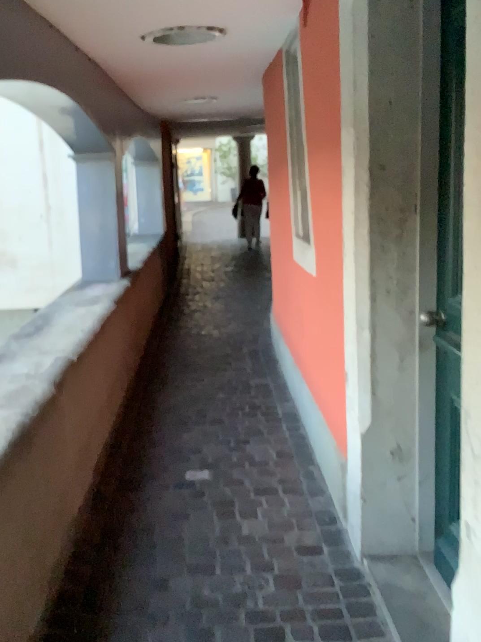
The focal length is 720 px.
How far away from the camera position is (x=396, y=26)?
2146 millimetres

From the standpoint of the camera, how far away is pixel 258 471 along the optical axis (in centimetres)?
323

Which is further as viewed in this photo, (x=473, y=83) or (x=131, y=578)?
(x=131, y=578)

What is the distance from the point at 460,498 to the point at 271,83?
12.1ft

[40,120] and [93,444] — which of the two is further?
[40,120]

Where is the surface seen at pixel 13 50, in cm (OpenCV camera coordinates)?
(-76, -90, 233)

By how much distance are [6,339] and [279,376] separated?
1.90 metres

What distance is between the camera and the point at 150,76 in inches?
186

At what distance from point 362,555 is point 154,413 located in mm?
1756

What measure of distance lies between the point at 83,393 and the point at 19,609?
3.76ft

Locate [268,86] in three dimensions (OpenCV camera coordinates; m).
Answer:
(0.18, -1.53, 4.66)

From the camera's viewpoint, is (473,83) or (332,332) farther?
(332,332)

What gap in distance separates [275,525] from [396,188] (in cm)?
133

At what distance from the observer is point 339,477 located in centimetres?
294

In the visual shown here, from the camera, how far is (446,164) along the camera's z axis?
2.24 meters

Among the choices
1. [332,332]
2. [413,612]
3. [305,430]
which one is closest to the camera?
[413,612]

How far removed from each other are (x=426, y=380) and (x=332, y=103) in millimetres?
1027

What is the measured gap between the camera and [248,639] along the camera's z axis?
211cm

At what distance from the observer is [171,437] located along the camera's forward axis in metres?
3.63

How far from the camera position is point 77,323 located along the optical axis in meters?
3.47

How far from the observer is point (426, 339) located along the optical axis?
2.39 metres

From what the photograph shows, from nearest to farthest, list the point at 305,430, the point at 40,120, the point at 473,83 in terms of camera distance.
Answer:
the point at 473,83 < the point at 305,430 < the point at 40,120

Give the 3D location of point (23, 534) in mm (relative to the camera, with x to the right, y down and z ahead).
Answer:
(-614, 604, 2028)
